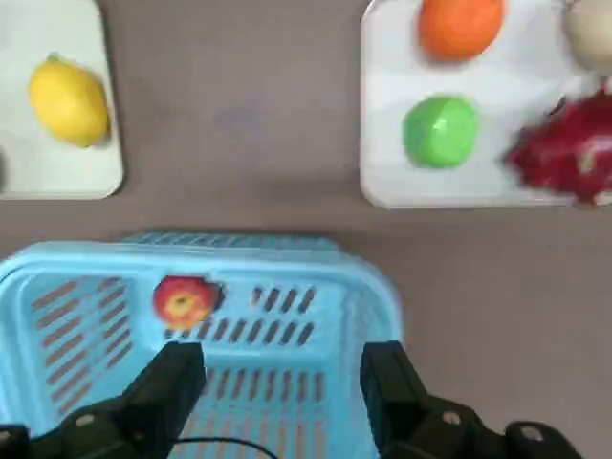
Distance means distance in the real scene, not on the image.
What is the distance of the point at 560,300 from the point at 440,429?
46.3 cm

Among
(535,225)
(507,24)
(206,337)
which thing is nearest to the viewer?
(507,24)

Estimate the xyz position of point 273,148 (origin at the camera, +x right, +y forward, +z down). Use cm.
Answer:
(-4.0, 41.4, -9.5)

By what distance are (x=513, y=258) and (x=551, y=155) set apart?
0.470 feet

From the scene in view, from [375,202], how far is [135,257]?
0.866 ft

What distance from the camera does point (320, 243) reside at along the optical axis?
407 millimetres

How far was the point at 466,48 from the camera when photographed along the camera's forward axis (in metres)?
0.33

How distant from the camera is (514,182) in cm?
41.5

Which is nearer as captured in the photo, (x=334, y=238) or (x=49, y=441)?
(x=49, y=441)

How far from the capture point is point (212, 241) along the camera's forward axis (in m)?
0.40

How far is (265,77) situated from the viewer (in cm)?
39.5

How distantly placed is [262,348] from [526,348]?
341mm

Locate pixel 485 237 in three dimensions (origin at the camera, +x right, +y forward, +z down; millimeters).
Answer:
(208, 435, 5)

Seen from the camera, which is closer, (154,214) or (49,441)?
(49,441)

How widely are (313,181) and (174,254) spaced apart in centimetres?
20.2

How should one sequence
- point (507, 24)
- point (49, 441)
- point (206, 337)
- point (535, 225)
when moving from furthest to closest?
point (206, 337) → point (535, 225) → point (507, 24) → point (49, 441)

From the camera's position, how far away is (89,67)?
393 mm

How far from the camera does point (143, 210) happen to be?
43.6 cm

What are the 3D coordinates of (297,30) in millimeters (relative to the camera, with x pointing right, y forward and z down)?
(-11, 381, -211)

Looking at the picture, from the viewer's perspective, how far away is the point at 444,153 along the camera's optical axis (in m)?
0.35

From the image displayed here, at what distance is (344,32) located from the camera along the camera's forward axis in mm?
381

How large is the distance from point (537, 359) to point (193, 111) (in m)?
0.52

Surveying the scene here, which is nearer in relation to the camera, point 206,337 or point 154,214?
point 154,214
